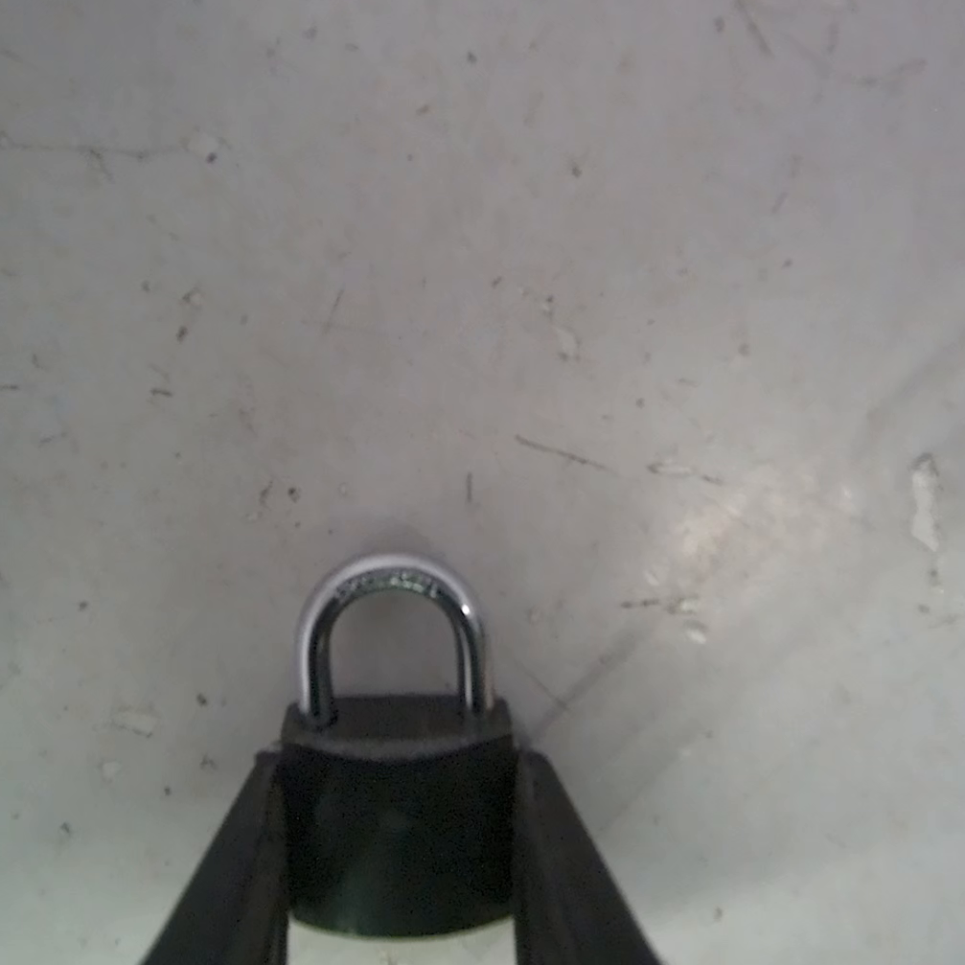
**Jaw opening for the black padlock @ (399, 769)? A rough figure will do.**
3 cm

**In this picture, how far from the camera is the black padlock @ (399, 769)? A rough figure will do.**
8 cm

